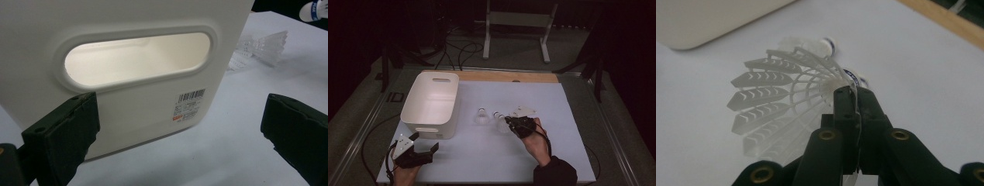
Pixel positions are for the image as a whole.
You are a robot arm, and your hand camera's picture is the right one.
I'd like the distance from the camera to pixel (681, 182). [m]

0.185 m from the camera.

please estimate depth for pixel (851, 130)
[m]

About 0.080 m from the camera.

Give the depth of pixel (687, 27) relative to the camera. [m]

It's roughly 0.236 m from the lens.

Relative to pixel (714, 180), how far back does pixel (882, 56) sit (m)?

Something like 0.101 m.

